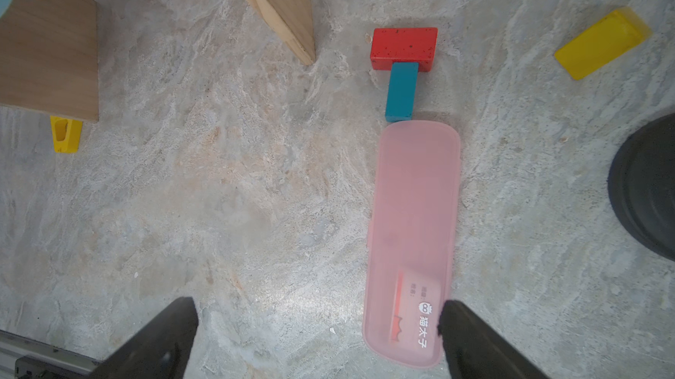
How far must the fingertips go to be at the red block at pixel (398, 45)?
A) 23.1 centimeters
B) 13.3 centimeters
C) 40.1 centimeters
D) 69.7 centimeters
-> A) 23.1 centimeters
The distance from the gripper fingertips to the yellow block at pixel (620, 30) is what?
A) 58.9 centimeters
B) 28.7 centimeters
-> B) 28.7 centimeters
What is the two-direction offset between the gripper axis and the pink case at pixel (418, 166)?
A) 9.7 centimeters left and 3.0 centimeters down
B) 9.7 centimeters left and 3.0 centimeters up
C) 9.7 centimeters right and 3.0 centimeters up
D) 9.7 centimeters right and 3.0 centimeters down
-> D) 9.7 centimeters right and 3.0 centimeters down
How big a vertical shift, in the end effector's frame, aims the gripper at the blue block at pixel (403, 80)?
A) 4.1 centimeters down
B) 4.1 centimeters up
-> B) 4.1 centimeters up
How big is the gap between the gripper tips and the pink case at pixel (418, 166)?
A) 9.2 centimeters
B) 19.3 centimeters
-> B) 19.3 centimeters
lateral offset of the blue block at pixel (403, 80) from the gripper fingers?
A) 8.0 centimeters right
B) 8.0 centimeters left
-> A) 8.0 centimeters right
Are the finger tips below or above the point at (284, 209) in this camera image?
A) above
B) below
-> B) below
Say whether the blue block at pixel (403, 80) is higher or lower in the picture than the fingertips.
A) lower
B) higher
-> B) higher
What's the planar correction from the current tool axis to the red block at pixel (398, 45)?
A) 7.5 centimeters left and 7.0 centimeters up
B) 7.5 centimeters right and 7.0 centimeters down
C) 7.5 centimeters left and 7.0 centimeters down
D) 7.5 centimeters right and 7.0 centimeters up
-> D) 7.5 centimeters right and 7.0 centimeters up
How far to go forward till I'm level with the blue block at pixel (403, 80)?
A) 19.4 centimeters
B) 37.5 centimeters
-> A) 19.4 centimeters
